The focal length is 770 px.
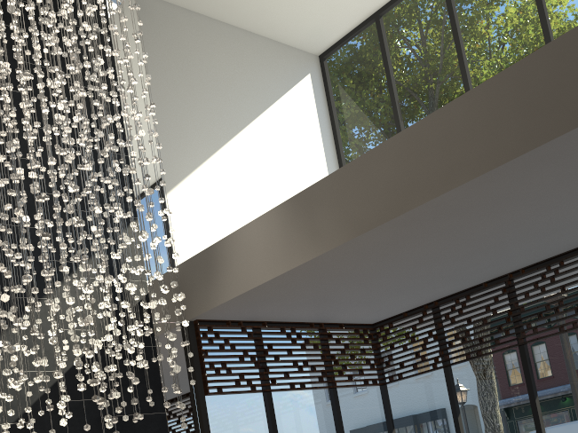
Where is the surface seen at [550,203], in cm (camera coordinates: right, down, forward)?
(174, -9, 511)

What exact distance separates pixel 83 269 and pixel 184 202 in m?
2.42

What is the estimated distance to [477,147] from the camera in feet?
14.7

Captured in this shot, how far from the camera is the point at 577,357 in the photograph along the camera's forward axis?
6.23 meters

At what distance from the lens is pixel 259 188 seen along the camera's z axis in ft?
25.5

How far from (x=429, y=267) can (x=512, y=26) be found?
248cm

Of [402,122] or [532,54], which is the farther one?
[402,122]

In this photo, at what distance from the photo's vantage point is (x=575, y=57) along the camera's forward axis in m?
4.08

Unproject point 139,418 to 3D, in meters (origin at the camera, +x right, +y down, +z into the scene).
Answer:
(-0.90, 1.20, 4.51)

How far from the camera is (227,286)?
6151 mm

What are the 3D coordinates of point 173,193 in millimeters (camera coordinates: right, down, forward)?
(-1015, -178, 7046)

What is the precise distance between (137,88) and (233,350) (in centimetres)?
247

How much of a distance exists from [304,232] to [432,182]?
1162 millimetres

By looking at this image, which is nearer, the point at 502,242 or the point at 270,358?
the point at 502,242

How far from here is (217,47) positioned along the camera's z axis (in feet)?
26.6

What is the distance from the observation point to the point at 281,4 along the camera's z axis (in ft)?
26.8

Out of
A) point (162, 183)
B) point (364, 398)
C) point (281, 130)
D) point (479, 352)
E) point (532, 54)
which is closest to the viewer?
point (532, 54)

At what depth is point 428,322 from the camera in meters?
7.48

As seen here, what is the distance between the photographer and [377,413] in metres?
7.66

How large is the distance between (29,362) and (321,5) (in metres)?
4.69

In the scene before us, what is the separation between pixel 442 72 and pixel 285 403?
11.6 feet

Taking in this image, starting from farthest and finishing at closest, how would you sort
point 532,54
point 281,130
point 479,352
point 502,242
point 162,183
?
point 281,130, point 479,352, point 502,242, point 162,183, point 532,54

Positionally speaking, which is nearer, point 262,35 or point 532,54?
point 532,54
